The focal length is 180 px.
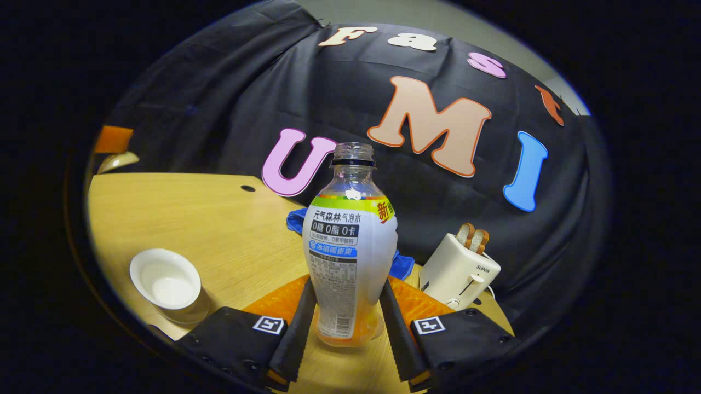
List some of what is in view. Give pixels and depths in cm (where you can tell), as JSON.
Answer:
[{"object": "toaster", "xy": [458, 268], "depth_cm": 27.3}, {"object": "water bottle", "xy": [350, 247]}]

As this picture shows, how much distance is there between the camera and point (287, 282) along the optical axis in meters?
0.270

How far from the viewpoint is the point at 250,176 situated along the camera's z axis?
772mm

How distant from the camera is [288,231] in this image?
0.455m

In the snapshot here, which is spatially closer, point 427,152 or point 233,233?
point 233,233

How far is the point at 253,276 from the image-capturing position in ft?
0.790

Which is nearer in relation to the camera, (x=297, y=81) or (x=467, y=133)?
(x=467, y=133)

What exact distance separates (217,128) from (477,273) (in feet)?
3.660

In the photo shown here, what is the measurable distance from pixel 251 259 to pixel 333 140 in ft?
1.719

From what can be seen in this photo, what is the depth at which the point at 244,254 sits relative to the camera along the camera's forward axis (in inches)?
11.21

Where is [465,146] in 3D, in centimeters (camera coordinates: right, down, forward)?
(36.4, -20.0, 44.5)

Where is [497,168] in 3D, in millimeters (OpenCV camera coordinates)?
(478, -124, 410)

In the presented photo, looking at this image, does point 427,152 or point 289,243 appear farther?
point 427,152

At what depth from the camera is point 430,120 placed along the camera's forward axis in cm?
47.4

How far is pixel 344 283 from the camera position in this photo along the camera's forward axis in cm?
9.3

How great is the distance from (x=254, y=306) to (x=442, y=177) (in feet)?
1.841

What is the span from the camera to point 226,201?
444 millimetres

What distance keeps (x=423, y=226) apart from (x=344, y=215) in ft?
1.658
